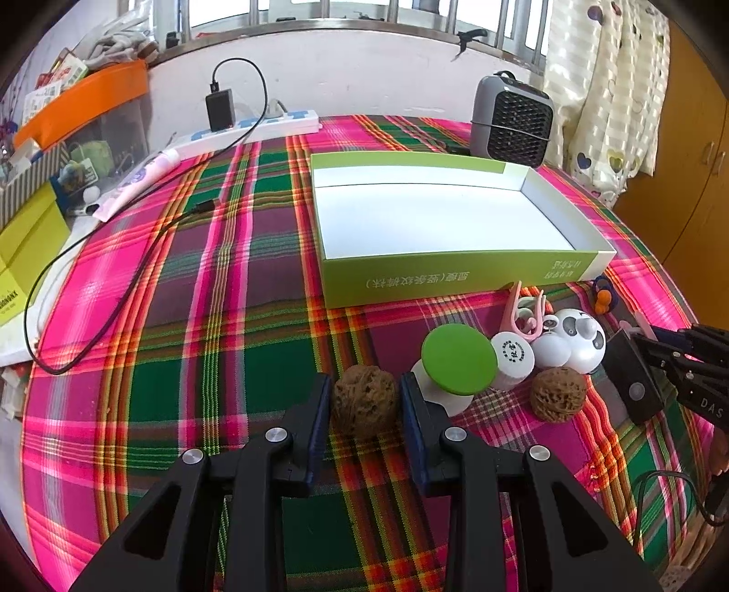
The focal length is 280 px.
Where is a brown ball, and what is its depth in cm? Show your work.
Pixel: (365, 393)
Endpoints: (362, 438), (367, 365)
Apparent size = sqrt((367 - 362)^2 + (438 - 365)^2) = 73 px
Actual size ≈ 2.9 cm
Depth = focal length * actual size / apparent size = 280 * 2.9 / 73 = 11.1 cm
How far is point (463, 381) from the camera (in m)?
0.101
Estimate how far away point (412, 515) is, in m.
0.092
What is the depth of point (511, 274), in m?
0.158
